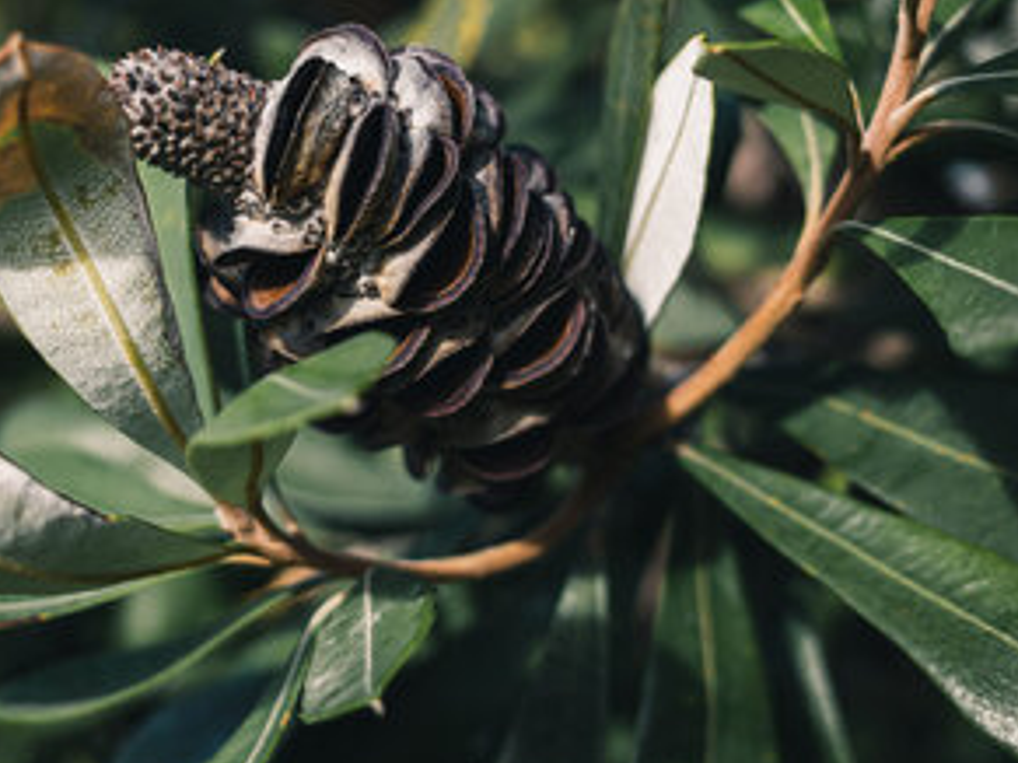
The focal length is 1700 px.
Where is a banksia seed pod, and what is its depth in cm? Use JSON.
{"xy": [400, 250], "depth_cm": 27.2}
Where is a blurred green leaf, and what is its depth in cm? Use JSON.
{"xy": [68, 232], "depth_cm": 26.5}
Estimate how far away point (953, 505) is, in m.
0.31
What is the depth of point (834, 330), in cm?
44.9
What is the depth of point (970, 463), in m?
0.31
